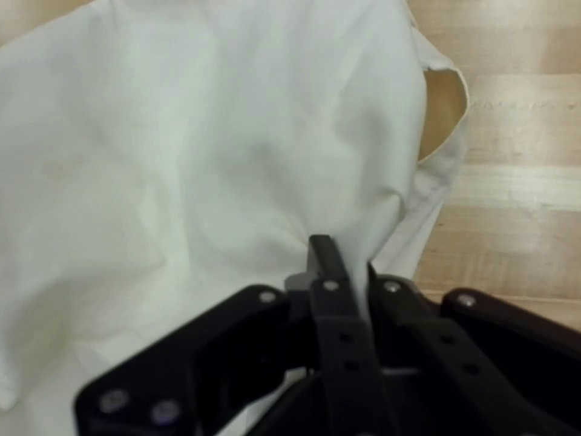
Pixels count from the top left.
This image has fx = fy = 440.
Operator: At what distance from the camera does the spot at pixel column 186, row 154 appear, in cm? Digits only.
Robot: 22.0
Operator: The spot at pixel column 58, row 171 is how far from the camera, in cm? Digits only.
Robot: 20.9
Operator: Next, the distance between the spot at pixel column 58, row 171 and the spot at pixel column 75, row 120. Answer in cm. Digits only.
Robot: 2.6
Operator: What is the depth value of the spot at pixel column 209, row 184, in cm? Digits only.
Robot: 21.7
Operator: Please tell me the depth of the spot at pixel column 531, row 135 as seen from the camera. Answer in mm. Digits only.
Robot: 275
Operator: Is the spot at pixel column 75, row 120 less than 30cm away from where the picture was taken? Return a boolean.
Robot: true
